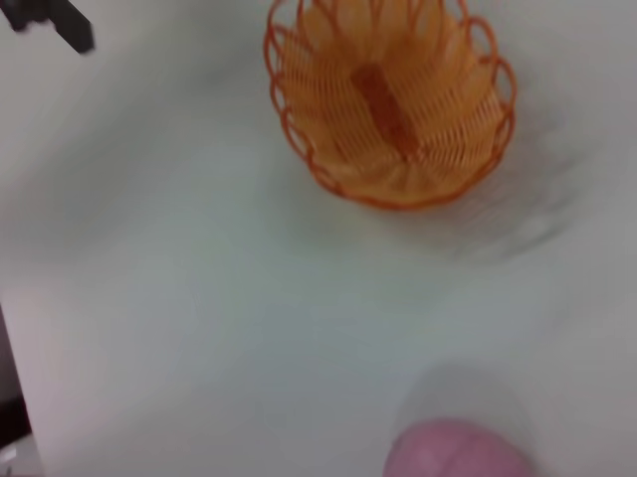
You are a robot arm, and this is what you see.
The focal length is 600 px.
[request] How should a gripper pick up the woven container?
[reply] Grip its looped rim gently and keep it level so nothing inside falls out.
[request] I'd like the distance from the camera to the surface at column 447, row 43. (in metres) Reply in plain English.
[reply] The surface at column 447, row 43 sits 0.366m from the camera.
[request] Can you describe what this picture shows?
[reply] A blurry view of a pale surface with an orange woven basket holding a reddish-brown item, a pink rounded object near the bottom edge, and a dark object in the top left corner.
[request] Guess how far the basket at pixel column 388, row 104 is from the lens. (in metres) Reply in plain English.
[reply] The basket at pixel column 388, row 104 appears at a camera distance of 0.364m.
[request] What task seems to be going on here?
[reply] Probably putting items into a container
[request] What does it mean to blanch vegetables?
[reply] Boil briefly, then cool in ice water
